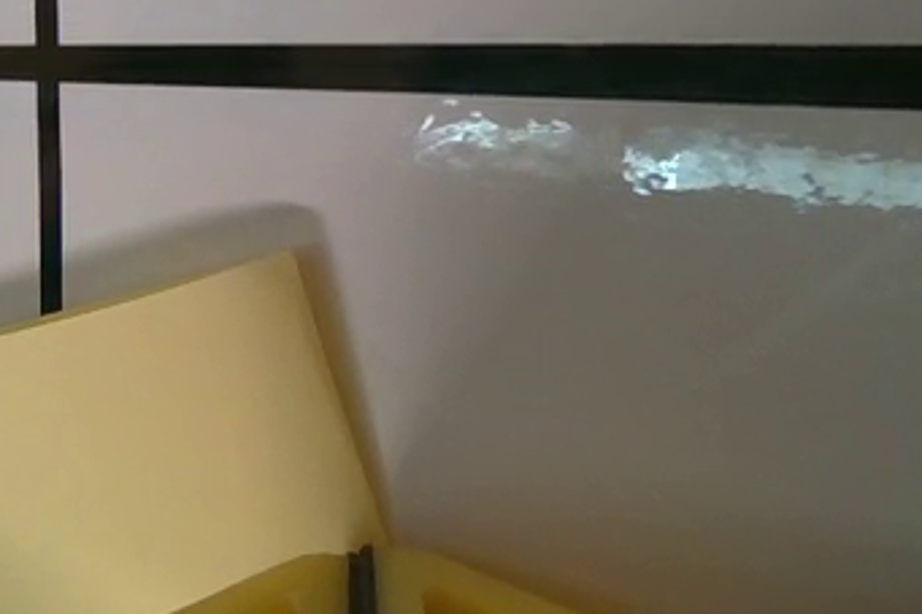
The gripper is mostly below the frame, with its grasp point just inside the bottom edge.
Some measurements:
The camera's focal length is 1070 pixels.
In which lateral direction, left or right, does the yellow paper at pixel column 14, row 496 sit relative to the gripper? left
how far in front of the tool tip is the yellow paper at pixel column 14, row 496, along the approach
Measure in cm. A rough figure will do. 2 cm
